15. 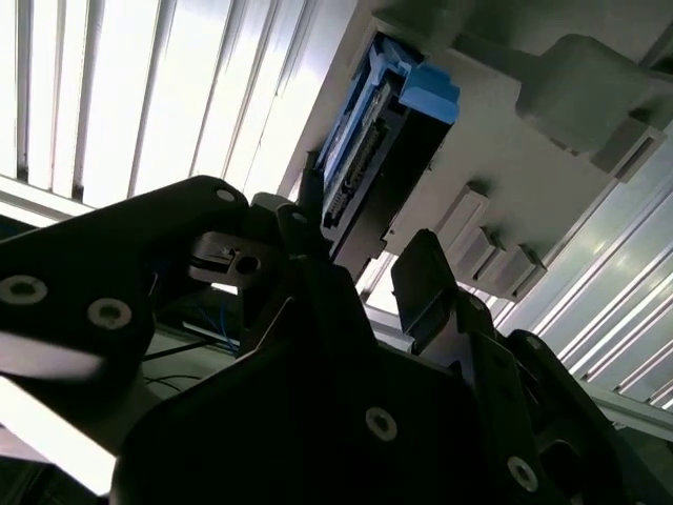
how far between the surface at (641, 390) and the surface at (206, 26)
49.2 cm.

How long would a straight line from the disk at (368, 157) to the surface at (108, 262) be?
8.3 cm.

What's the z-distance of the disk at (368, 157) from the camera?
13.3 cm.

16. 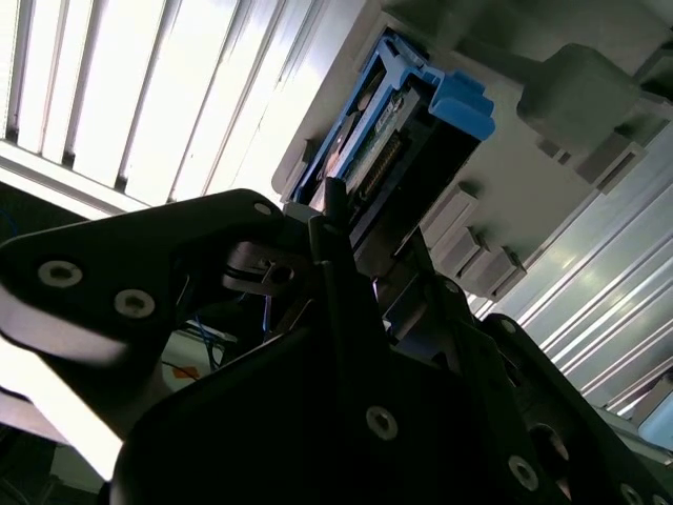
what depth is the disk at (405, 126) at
13.2 cm.

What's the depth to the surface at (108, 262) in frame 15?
7.6 cm.

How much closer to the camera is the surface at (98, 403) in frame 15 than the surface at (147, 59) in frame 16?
20.5 cm.

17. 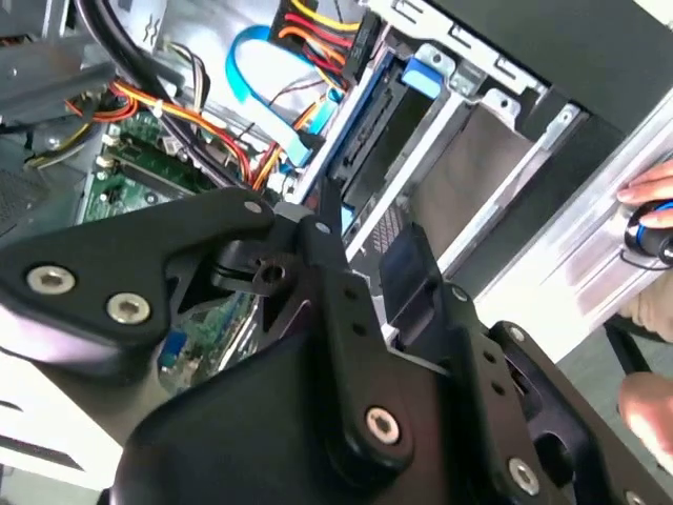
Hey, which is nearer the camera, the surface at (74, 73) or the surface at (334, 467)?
The surface at (334, 467).

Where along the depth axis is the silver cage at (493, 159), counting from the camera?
24.5 cm.

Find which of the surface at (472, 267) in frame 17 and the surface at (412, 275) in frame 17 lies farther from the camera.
The surface at (472, 267) in frame 17.

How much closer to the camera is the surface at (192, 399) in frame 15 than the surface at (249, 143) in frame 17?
28.5 cm.

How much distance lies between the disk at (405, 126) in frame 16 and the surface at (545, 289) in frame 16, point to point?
28.4 cm.

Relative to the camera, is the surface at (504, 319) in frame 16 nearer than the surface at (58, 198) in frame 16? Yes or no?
Yes.

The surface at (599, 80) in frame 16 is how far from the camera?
13.4 cm.

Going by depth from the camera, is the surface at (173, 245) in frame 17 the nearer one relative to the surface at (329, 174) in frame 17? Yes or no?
Yes.

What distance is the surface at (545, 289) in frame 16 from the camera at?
35.7 cm.

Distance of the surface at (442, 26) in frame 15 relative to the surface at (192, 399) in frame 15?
24.9 cm.

